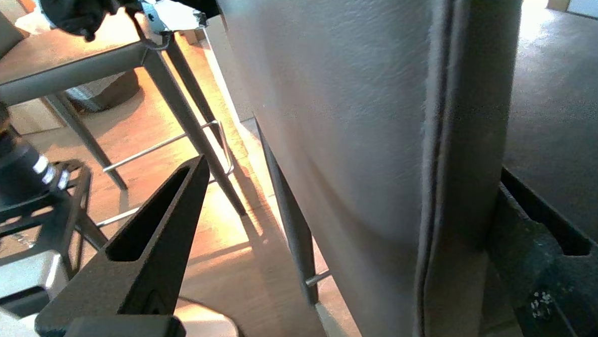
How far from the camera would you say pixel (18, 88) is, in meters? 0.68 meters
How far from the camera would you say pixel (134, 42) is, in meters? 0.68 meters
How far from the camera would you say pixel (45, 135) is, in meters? 1.68 meters
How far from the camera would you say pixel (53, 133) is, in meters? 1.68 meters
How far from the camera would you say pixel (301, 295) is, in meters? 0.81 meters
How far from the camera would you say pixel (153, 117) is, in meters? 1.58 meters
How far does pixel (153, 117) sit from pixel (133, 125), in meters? 0.10 meters
